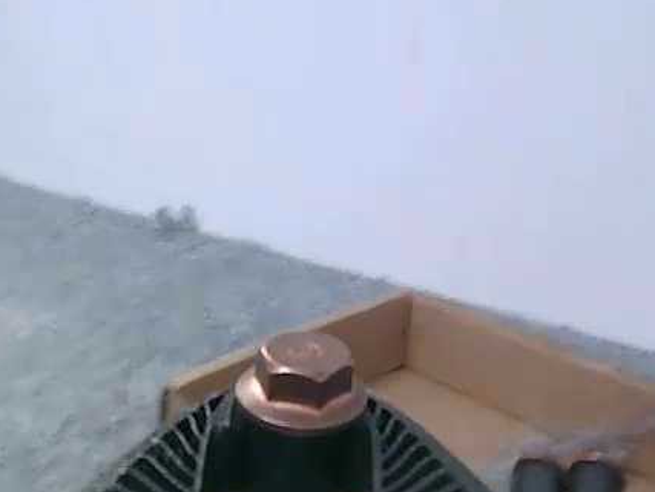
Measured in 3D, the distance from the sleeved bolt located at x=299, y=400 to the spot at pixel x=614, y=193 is 32.8 centimetres.
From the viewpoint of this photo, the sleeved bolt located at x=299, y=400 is 11.1 centimetres away.
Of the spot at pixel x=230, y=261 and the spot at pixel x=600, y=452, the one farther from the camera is the spot at pixel x=230, y=261.
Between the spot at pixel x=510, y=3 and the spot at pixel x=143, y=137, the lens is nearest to the spot at pixel x=510, y=3.
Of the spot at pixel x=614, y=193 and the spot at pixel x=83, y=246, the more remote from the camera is the spot at pixel x=83, y=246.
